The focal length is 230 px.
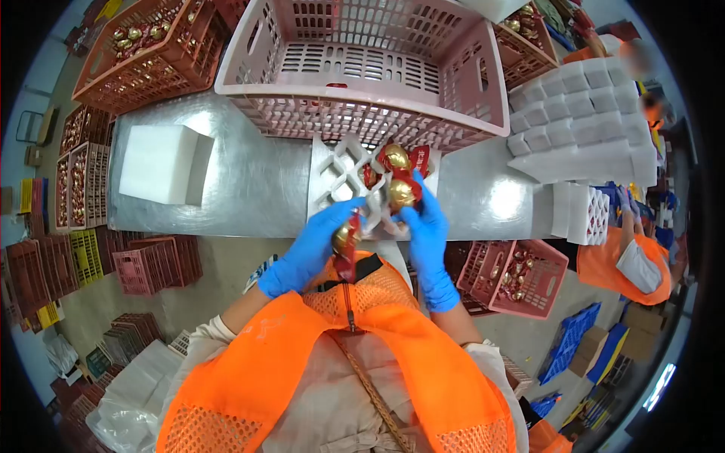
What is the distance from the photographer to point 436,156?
0.461 m

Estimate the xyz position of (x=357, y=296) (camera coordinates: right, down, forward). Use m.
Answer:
(0.011, 0.099, 0.304)

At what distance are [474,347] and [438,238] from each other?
0.197 metres

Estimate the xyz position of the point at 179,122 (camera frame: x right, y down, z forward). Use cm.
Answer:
(-46.8, -27.7, 46.8)

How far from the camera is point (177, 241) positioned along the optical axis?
1023 mm

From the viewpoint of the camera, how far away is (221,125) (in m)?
0.482

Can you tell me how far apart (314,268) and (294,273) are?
0.102 feet

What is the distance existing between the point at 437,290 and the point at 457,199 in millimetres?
308

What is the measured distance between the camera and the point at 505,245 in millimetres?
688

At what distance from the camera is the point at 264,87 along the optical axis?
0.843ft

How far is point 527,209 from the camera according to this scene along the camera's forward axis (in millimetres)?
572

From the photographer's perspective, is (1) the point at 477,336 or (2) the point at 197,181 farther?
(2) the point at 197,181

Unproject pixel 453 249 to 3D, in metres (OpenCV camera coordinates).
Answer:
(0.501, 0.128, 1.026)

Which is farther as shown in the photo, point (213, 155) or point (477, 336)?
point (213, 155)

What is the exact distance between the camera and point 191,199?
489 mm

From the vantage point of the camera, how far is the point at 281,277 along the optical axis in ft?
1.024

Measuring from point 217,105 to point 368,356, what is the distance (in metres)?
0.632

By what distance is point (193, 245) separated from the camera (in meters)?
1.165

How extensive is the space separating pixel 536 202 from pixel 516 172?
0.425 ft

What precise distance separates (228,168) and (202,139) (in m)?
0.111
